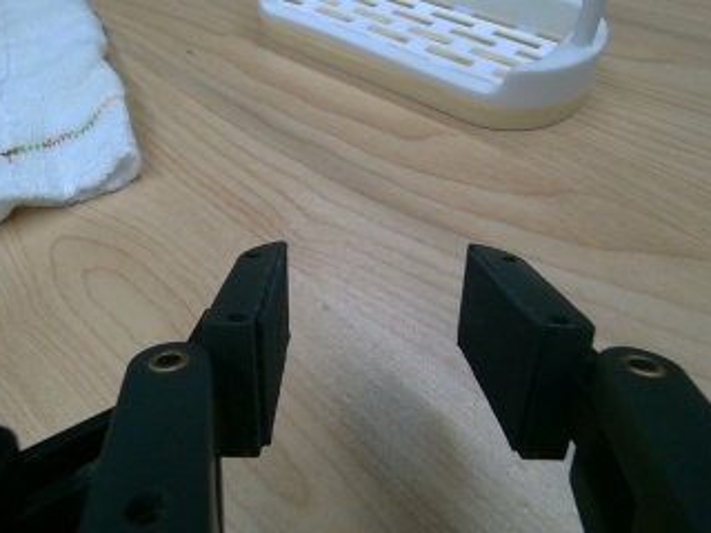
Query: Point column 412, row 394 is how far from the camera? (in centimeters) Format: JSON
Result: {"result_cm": 12.8}
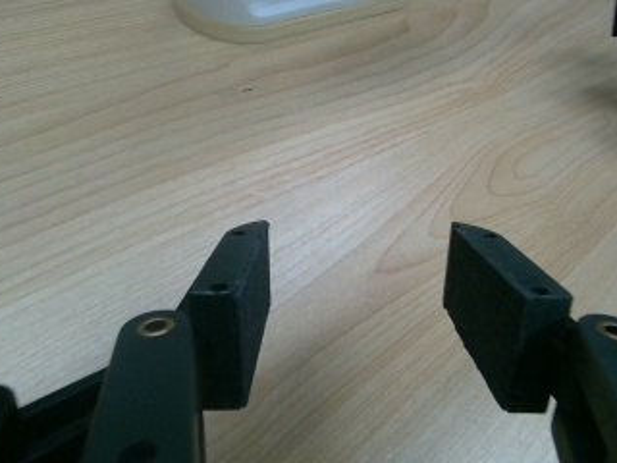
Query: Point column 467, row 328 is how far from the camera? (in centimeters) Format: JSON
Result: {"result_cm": 8.9}
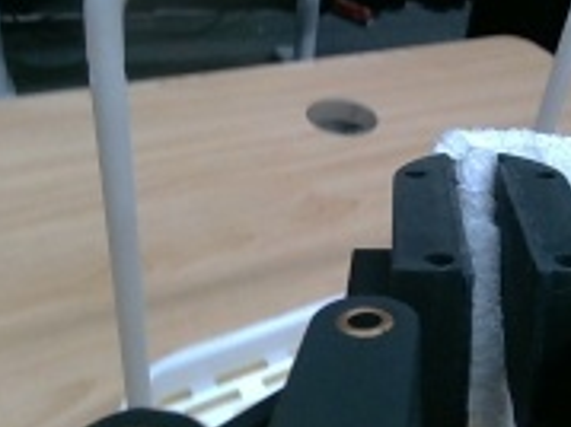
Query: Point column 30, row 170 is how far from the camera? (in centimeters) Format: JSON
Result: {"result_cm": 40.7}
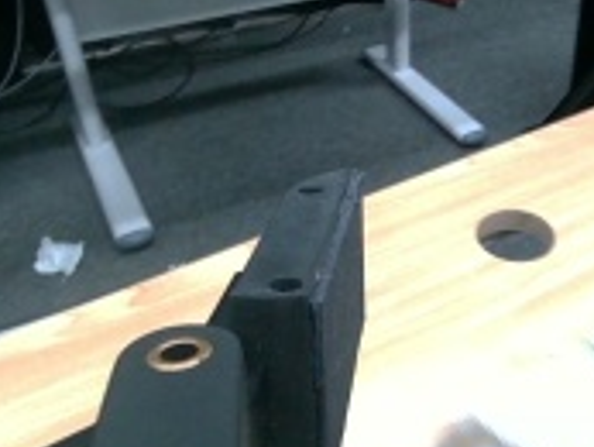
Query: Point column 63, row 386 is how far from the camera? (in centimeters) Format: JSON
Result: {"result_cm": 40.8}
